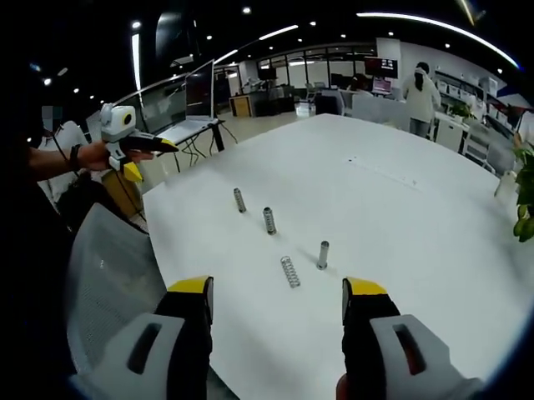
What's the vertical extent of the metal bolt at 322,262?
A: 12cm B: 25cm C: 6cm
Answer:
C
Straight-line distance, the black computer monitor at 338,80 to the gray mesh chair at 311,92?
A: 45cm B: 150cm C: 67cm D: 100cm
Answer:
D
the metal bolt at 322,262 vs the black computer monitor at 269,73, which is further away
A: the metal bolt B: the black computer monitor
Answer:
B
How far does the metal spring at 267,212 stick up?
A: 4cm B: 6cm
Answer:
B
